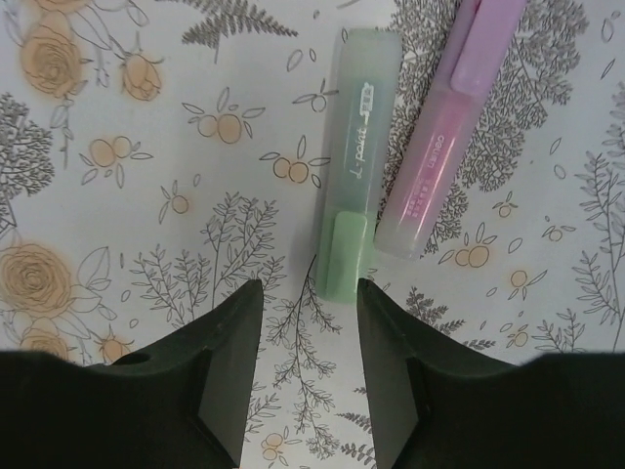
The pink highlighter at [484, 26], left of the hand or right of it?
right

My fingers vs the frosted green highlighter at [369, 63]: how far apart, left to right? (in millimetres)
25 millimeters right

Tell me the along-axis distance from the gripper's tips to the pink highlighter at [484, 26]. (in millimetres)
about 74 millimeters

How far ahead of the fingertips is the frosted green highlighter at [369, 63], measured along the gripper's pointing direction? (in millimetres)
about 79 millimeters

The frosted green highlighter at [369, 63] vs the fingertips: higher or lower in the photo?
higher

